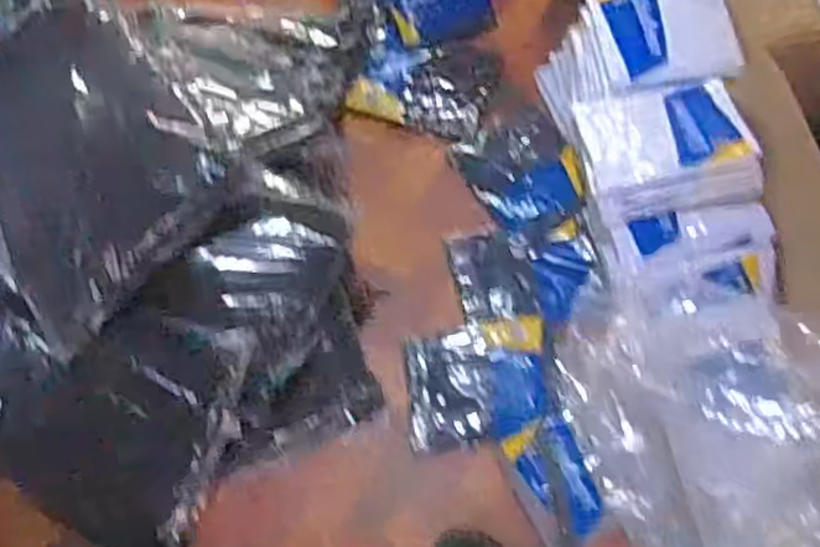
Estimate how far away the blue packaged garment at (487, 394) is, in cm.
152.9
